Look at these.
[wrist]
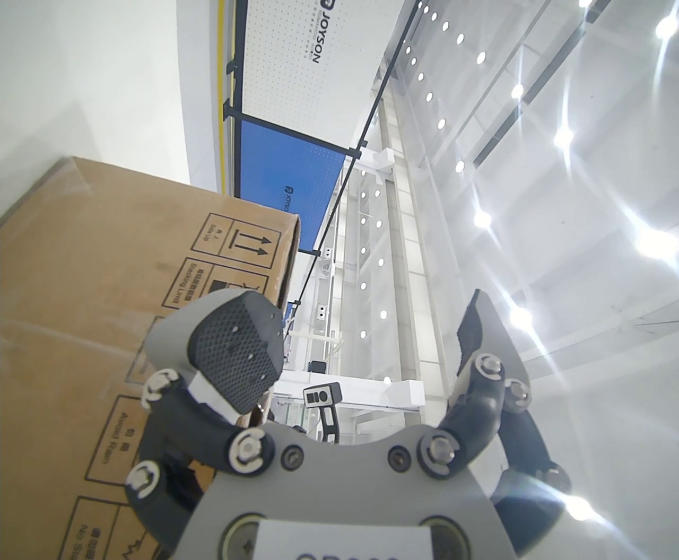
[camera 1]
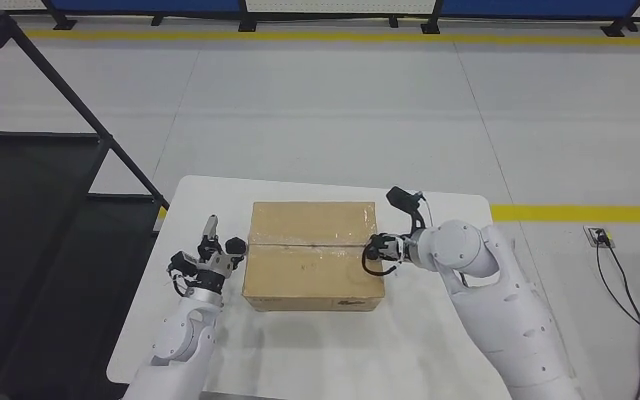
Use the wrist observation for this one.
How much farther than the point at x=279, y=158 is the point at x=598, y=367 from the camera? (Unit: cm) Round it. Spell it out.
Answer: one hundred twenty-six centimetres
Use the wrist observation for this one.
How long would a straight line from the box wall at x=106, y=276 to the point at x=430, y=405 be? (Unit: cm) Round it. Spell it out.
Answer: six hundred twenty-five centimetres
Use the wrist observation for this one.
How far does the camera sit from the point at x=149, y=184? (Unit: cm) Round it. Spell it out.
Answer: sixteen centimetres
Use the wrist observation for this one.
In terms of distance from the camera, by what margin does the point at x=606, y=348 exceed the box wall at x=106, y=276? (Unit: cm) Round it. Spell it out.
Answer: three hundred thirty-eight centimetres
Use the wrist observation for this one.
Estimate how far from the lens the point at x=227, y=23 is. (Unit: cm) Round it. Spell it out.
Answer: one hundred fifty-three centimetres
